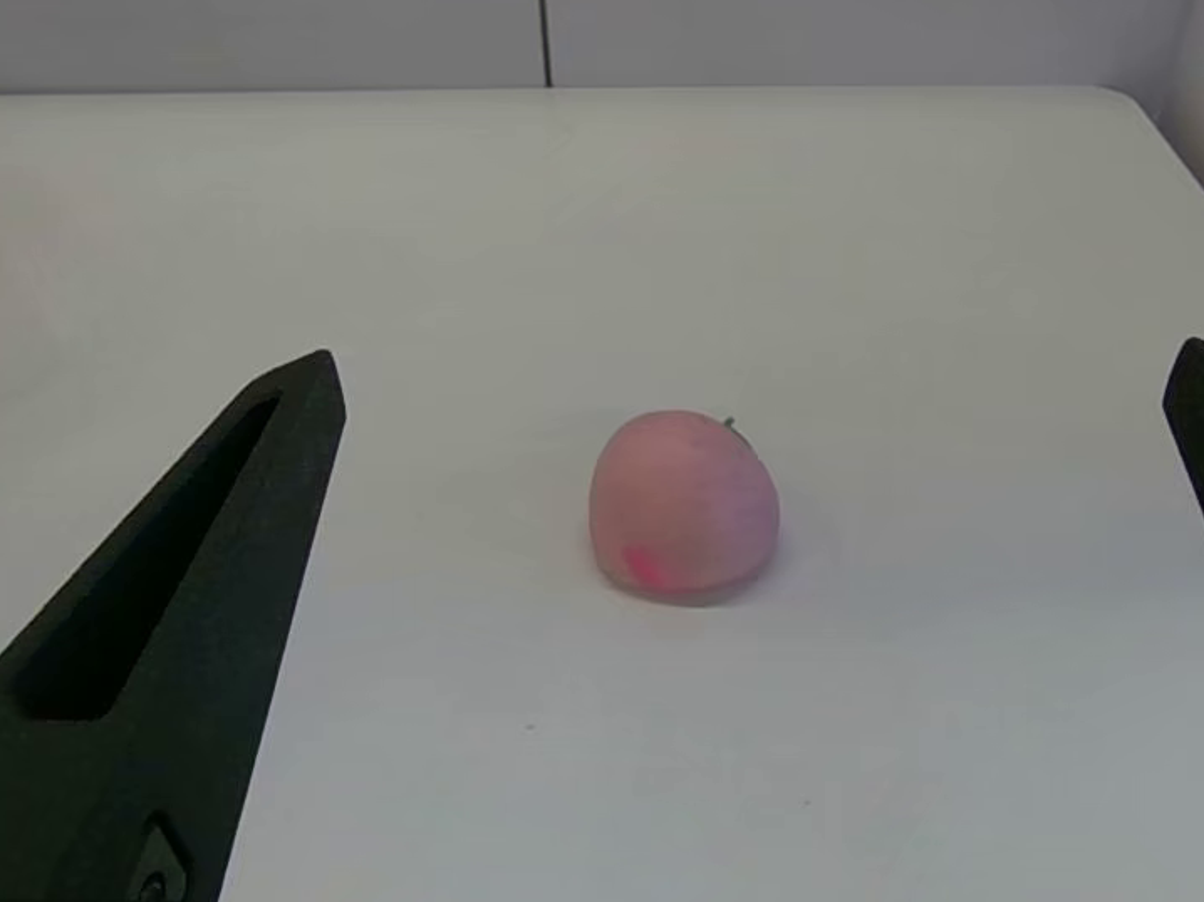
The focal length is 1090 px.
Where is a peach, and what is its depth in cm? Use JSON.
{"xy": [683, 503], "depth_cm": 33.5}
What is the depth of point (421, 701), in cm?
32.7
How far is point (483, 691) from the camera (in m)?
0.328
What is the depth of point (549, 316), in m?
0.492
